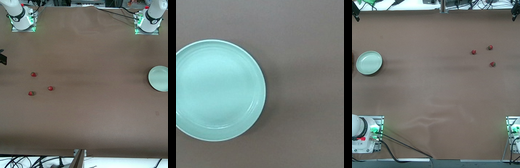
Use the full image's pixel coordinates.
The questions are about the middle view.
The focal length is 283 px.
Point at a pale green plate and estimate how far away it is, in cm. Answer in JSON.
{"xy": [212, 89], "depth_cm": 55.1}
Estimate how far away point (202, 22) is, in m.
0.53
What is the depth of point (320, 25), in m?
0.53
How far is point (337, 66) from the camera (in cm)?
54.9
